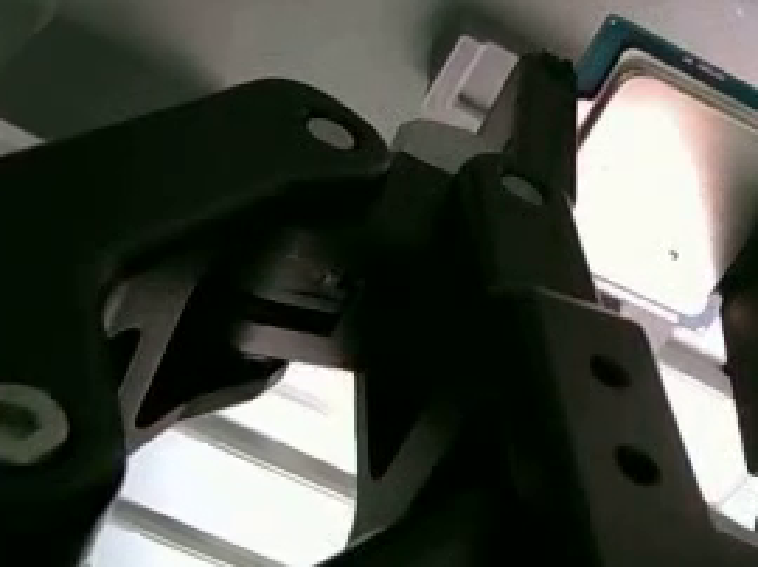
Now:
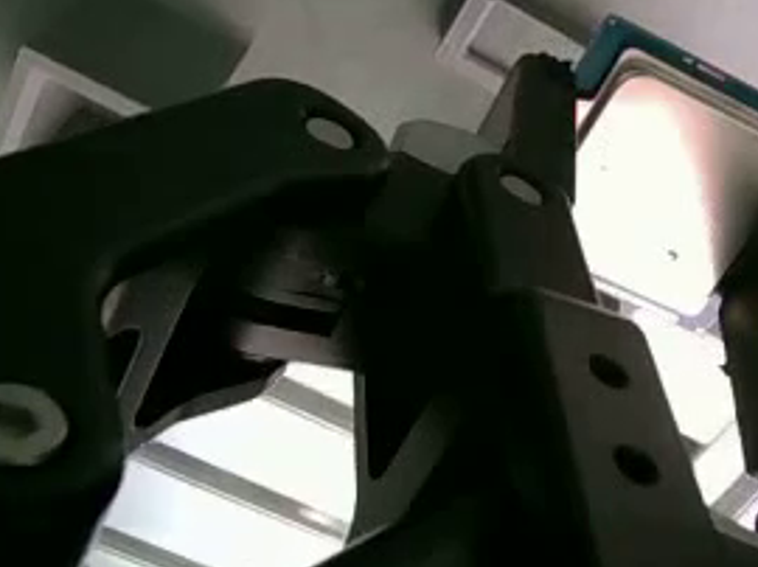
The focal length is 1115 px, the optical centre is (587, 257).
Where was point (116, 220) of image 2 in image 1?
on the gripper
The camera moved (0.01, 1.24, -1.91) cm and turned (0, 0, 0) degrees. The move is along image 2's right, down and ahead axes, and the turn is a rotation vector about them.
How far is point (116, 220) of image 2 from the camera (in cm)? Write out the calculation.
In image 1: it moves with the camera, so can't triangulate
Estimated depth ≈ 8.6 cm
